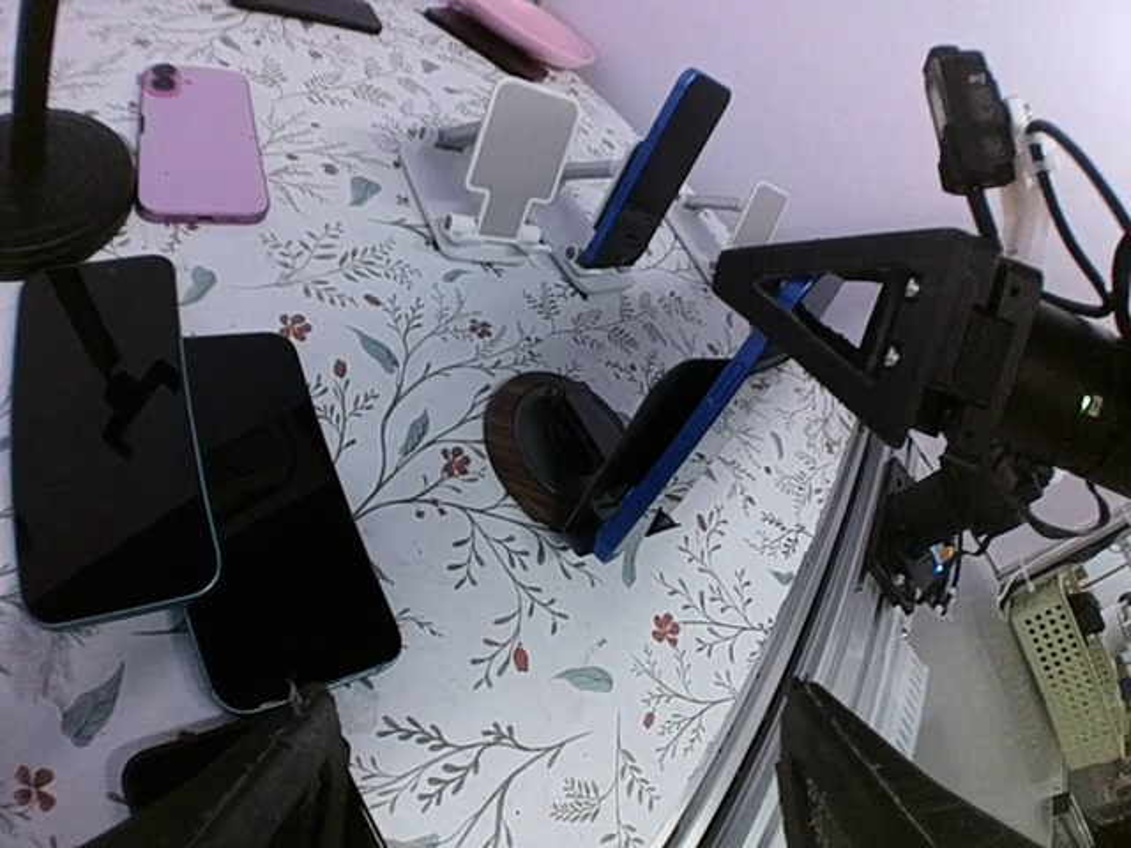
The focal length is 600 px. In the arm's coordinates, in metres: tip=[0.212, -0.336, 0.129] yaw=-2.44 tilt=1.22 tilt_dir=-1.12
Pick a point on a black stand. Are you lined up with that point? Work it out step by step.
Black stand: at (64, 163)
Going straight down, the gripper lands at: (353, 764)
Gap right in the image ≈ -0.206 m
Gap up in the image ≈ 0.194 m
Image right, in the arm's axes = (cos(yaw), sin(yaw)) = (cos(-2.44), sin(-2.44)) = (-0.764, -0.645)
Image up, in the arm's axes = (-sin(yaw), cos(yaw)) = (0.645, -0.764)
Move = gap right × image right + gap up × image up = -0.206 × (-0.764, -0.645) + 0.194 × (0.645, -0.764) = (0.283, -0.015) m
Target = tip + move = (0.212, -0.336) + (0.283, -0.015) = (0.495, -0.351) m
Length of the move = √(0.283² + (-0.015)²) = 0.283 m
Lined up (within 0.02 m)? 0.283 ≥ 0.02, so no
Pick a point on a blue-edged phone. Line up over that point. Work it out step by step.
Blue-edged phone: at (658, 168)
Going straight down, the gripper lands at: (353, 764)
Gap right in the image ≈ 0.088 m
Gap up in the image ≈ 0.327 m
Image right, in the arm's axes = (cos(yaw), sin(yaw)) = (cos(-2.44), sin(-2.44)) = (-0.764, -0.645)
Image up, in the arm's axes = (-sin(yaw), cos(yaw)) = (0.645, -0.764)
Move = gap right × image right + gap up × image up = 0.088 × (-0.764, -0.645) + 0.327 × (0.645, -0.764) = (0.144, -0.307) m
Target = tip + move = (0.212, -0.336) + (0.144, -0.307) = (0.356, -0.643) m
Length of the move = √(0.144² + (-0.307)²) = 0.339 m
Lined up to begin with (within 0.02 m)? 0.339 ≥ 0.02, so no
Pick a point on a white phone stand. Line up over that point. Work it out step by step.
White phone stand: at (478, 195)
Going straight down, the gripper lands at: (353, 764)
Gap right in the image ≈ -0.003 m
Gap up in the image ≈ 0.286 m
Image right, in the arm's axes = (cos(yaw), sin(yaw)) = (cos(-2.44), sin(-2.44)) = (-0.764, -0.645)
Image up, in the arm's axes = (-sin(yaw), cos(yaw)) = (0.645, -0.764)
Move = gap right × image right + gap up × image up = -0.003 × (-0.764, -0.645) + 0.286 × (0.645, -0.764) = (0.187, -0.217) m
Target = tip + move = (0.212, -0.336) + (0.187, -0.217) = (0.399, -0.553) m
Length of the move = √(0.187² + (-0.217)²) = 0.286 m
Lined up to begin with (within 0.02 m)? 0.286 ≥ 0.02, so no
